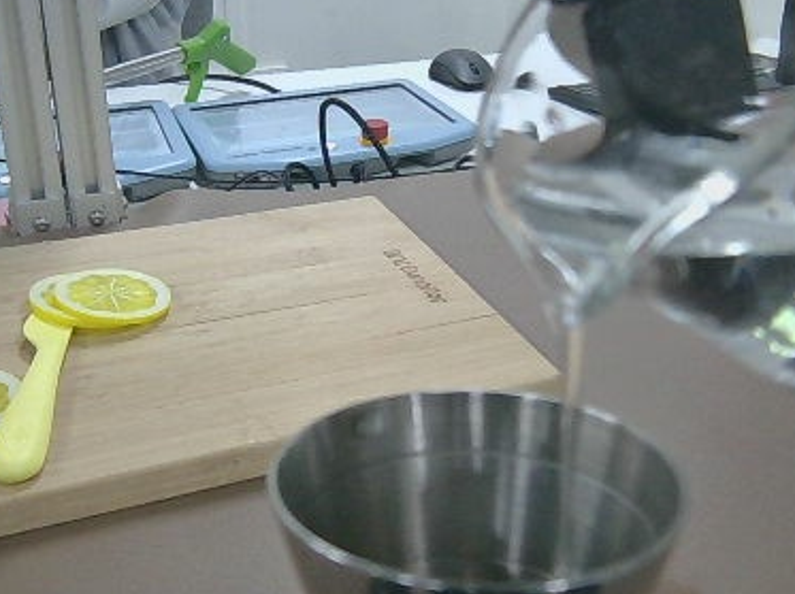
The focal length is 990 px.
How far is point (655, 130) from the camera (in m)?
0.141
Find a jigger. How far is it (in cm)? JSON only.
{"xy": [480, 537], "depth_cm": 13.5}
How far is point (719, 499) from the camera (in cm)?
40.2
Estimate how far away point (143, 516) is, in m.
0.388
